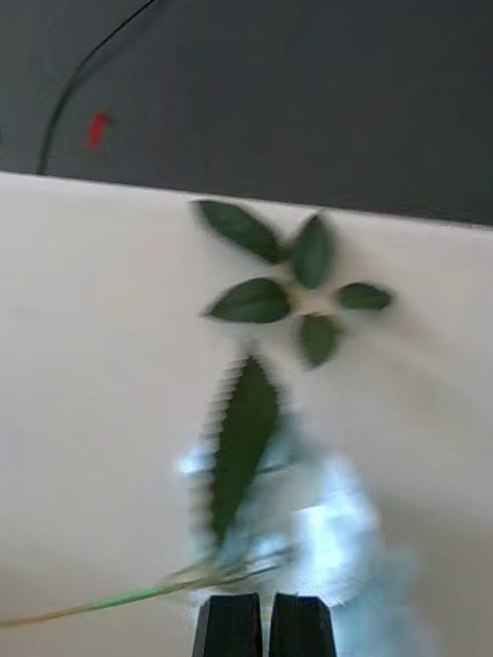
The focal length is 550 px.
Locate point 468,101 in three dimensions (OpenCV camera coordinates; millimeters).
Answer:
(535, -548, 1303)

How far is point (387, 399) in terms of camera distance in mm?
354

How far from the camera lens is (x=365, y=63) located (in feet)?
4.340

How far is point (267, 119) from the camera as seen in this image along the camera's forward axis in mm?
1273

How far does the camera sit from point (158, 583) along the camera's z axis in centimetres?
32.0

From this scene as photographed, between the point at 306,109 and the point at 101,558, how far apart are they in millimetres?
1179

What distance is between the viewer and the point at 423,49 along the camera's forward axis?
1.340m

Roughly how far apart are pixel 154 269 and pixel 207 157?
938 mm

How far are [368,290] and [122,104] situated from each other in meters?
1.091

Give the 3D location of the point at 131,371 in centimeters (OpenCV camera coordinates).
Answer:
(-7.3, 2.7, 35.3)

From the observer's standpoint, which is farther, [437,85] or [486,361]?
[437,85]

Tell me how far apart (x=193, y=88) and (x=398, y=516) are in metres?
1.190

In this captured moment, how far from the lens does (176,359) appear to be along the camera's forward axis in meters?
0.356

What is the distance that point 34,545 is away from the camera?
12.75 inches

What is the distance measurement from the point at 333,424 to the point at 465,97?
123.7 centimetres

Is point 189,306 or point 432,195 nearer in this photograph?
point 189,306

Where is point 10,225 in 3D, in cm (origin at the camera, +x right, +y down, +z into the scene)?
(-15.9, -6.9, 37.6)

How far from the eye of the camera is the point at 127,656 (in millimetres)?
310

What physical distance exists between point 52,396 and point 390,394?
21.6 cm

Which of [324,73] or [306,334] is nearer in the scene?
[306,334]

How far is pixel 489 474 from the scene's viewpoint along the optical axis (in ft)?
1.125
